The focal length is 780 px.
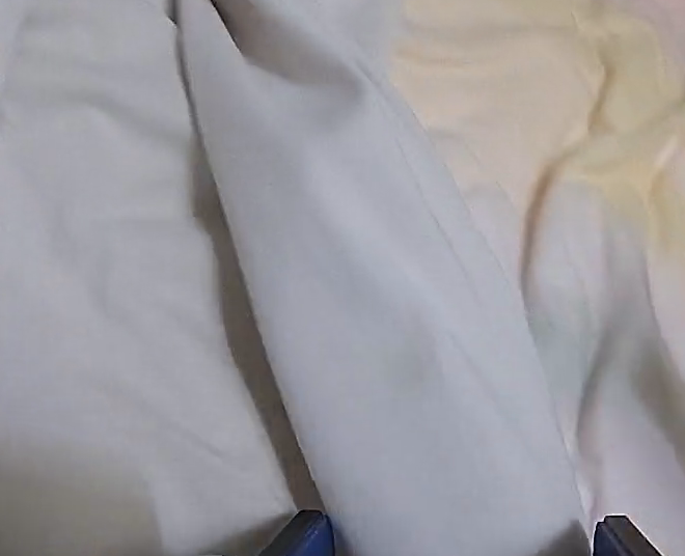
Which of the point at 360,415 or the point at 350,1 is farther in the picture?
the point at 350,1

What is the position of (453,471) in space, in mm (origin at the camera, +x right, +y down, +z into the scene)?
(19, 34, 133)

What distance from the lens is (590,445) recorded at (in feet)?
0.772

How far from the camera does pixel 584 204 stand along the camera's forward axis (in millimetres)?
296

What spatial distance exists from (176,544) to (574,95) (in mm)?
267

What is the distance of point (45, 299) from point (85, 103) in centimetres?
5.5

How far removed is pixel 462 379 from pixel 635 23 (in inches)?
14.67

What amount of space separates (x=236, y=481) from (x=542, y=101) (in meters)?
0.222

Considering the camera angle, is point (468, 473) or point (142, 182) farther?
point (142, 182)

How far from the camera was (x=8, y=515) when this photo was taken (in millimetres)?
134

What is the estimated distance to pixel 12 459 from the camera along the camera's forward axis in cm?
14.0

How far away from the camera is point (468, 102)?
0.945 ft

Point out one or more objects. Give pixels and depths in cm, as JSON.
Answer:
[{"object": "pastel bedspread", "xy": [679, 87], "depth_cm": 42.8}, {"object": "white garment", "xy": [77, 148], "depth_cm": 18.3}]

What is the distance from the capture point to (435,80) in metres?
0.283

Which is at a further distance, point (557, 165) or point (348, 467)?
point (557, 165)

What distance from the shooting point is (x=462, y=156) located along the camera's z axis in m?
0.269

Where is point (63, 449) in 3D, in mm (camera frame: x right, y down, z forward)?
(-57, 33, 147)

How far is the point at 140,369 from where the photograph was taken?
166mm
